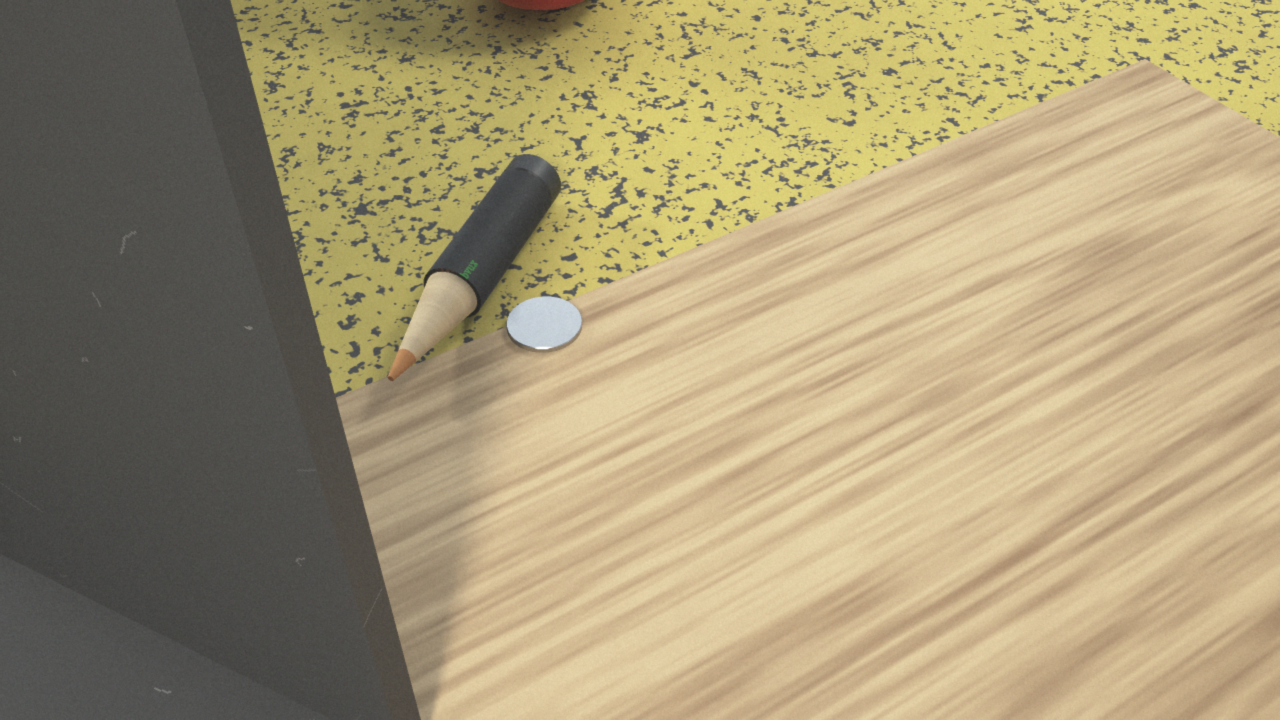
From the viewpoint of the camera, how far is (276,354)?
6.69 inches

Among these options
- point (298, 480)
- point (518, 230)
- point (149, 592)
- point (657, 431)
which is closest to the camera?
point (298, 480)

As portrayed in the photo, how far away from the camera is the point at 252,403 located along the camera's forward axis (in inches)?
7.18

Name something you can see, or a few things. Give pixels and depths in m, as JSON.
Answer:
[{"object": "marker", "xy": [479, 254], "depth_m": 0.349}]

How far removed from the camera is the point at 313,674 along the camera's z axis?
9.64 inches

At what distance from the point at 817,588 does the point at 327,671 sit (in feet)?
0.375

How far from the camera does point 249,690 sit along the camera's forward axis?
0.262 m

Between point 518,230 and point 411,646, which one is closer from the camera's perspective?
point 411,646

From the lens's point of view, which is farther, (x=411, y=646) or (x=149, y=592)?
(x=411, y=646)

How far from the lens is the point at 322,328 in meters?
0.353

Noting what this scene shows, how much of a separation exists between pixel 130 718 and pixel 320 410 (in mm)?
118

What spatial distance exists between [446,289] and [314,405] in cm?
16.2

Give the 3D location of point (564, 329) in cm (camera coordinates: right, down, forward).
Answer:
(-2.1, -0.9, 34.8)

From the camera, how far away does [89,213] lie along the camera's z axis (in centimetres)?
16.8

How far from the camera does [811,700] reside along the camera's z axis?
0.881ft

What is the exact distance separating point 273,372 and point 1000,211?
27.6cm

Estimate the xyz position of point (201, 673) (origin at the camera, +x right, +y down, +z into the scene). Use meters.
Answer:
(-0.095, 0.068, 0.265)

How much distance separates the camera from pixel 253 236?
0.510 feet
